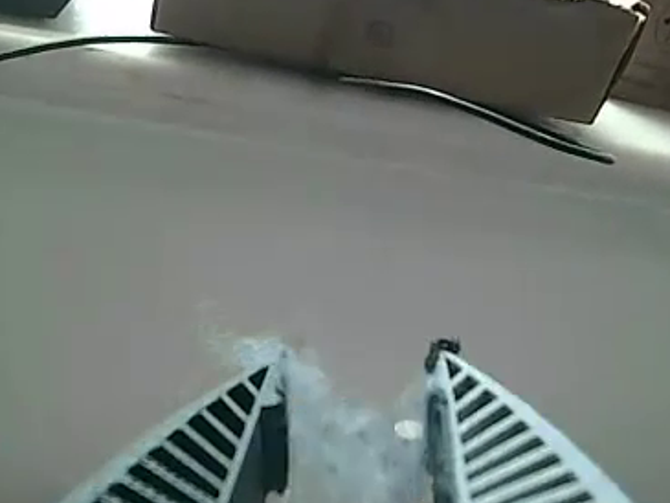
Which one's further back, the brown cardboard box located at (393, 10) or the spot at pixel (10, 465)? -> the spot at pixel (10, 465)
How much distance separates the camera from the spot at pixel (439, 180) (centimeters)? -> approx. 36.8 cm
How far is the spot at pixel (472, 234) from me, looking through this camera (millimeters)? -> approx. 389 mm
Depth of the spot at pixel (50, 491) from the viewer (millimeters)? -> approx. 415 mm
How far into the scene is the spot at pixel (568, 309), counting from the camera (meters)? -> approx. 0.426 m
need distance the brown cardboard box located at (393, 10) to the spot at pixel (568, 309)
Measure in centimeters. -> approx. 19.4 cm
